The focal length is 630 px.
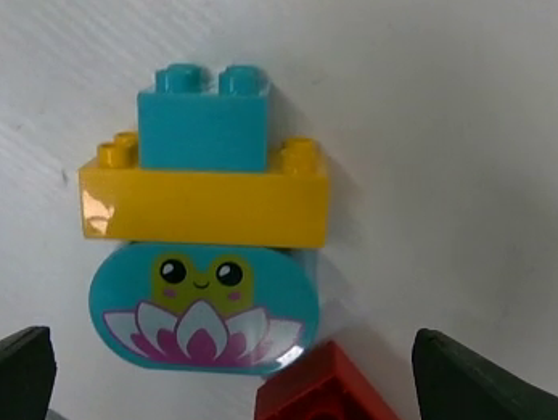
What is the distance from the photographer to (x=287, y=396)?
18.8 centimetres

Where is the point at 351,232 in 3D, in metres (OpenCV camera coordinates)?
(0.022, 0.007, 0.195)

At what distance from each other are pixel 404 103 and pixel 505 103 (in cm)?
2.8

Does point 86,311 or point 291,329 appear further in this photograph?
point 86,311

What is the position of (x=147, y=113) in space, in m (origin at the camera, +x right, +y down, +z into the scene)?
(-0.032, -0.023, 0.155)

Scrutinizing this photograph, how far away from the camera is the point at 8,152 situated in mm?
191

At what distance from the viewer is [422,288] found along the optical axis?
0.655ft

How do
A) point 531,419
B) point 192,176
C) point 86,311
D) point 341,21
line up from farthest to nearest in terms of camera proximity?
point 86,311 → point 341,21 → point 192,176 → point 531,419

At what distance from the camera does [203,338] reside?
0.562 ft

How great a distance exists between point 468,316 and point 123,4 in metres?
0.140

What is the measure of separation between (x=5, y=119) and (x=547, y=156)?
160 millimetres

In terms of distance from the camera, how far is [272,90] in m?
0.184

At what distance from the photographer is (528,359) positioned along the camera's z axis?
206 mm

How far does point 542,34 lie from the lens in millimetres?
178

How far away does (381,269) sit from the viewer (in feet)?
0.650

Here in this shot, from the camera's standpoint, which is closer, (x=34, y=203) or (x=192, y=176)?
(x=192, y=176)

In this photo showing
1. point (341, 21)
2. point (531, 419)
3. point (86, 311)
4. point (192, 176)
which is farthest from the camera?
point (86, 311)

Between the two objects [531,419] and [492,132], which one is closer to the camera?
[531,419]

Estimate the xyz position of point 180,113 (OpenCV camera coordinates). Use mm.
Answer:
(-24, -23, 155)

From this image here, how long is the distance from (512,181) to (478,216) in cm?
1.4

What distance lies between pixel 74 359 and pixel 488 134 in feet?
0.495

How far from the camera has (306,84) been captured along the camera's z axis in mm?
183
